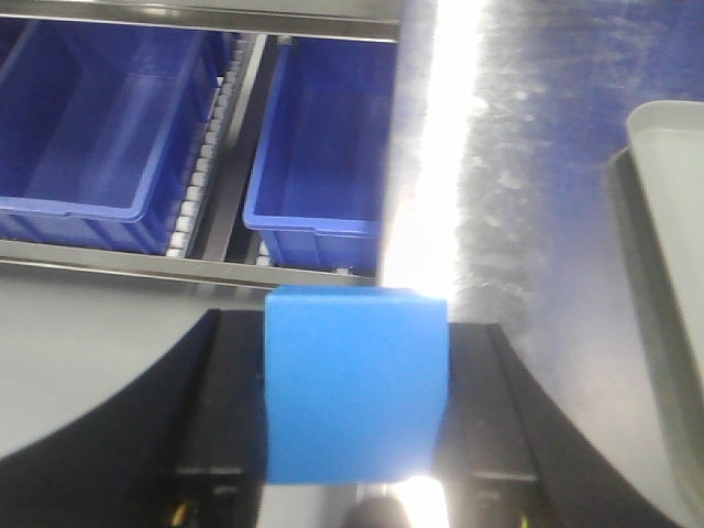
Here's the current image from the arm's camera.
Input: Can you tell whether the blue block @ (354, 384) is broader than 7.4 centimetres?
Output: No
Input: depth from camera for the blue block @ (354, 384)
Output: Maybe 10 centimetres.
